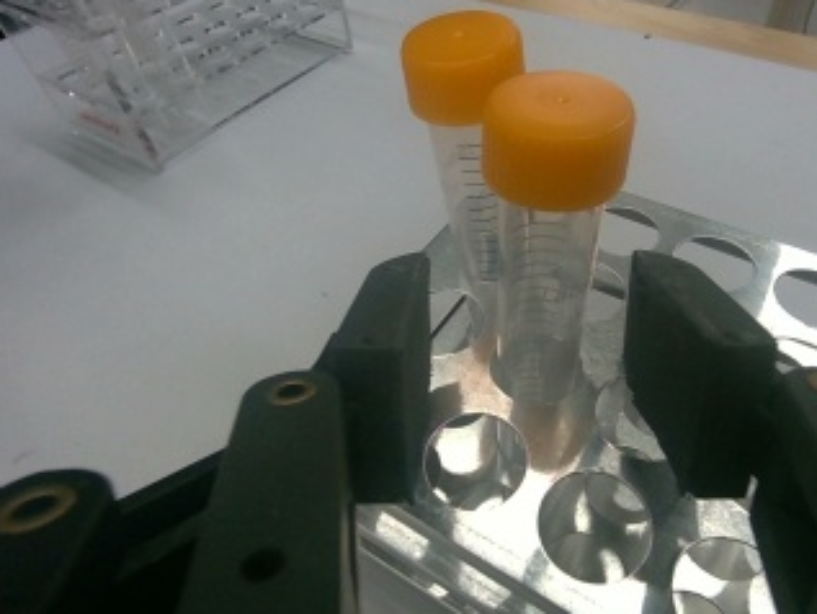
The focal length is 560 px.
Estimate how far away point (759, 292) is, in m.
0.125
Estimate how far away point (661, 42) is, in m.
0.363
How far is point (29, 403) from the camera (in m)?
0.198
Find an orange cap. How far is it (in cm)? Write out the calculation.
Location: (465, 47)
Opposite edges: (405, 68), (521, 68)
Size in the image = 521 - 405 = 116 px
Actual size ≈ 1.9 cm
Distance from the camera = focal length * actual size / size in the image = 560 * 1.9 / 116 = 9.2 cm
